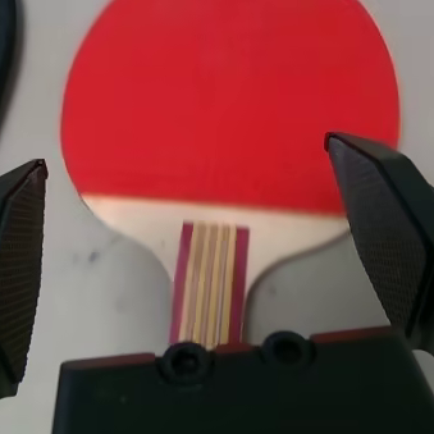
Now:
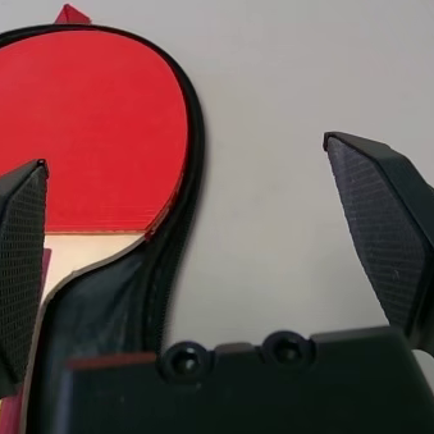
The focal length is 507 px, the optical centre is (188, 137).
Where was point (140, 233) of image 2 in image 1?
moved
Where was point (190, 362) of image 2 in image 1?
on the gripper
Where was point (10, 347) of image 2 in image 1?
on the gripper
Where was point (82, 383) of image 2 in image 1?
on the gripper
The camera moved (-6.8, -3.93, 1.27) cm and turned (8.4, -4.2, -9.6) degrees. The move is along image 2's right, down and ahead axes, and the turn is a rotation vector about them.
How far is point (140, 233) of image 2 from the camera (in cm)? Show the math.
Match in image 1: it moved, so can't triangulate
Depth ≈ 20.7 cm
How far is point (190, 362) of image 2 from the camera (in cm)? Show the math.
Match in image 1: it moves with the camera, so can't triangulate
Depth ≈ 6.6 cm
